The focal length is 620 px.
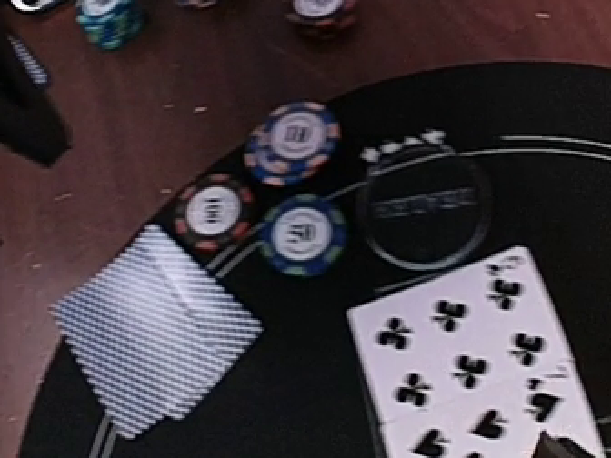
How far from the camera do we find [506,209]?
278 millimetres

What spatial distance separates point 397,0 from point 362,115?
8.1cm

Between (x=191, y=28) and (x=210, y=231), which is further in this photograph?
(x=191, y=28)

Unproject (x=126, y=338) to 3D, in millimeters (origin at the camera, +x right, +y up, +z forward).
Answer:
(-88, -56, 295)

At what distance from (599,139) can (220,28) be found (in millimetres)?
227

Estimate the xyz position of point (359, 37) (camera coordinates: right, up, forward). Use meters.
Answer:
(0.031, 0.107, 0.334)

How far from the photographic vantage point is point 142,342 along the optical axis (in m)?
0.293

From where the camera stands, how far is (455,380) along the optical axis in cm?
25.5

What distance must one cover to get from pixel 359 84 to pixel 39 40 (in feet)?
0.785

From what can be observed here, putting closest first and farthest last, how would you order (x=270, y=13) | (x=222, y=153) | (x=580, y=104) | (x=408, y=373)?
(x=408, y=373) < (x=580, y=104) < (x=222, y=153) < (x=270, y=13)

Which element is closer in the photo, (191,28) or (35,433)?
(35,433)

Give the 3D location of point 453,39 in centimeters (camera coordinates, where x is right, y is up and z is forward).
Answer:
(8.2, 10.2, 32.0)

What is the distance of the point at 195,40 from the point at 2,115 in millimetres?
233

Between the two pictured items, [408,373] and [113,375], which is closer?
[408,373]

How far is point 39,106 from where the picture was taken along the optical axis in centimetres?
15.9

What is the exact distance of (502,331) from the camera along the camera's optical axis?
10.15 inches

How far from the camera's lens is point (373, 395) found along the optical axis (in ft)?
0.858

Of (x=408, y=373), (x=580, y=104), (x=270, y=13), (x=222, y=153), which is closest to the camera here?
(x=408, y=373)

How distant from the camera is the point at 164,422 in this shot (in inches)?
10.94

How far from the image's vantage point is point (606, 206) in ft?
0.873

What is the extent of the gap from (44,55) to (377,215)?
0.263 metres

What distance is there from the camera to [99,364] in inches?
11.54

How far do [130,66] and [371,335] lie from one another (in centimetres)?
22.5
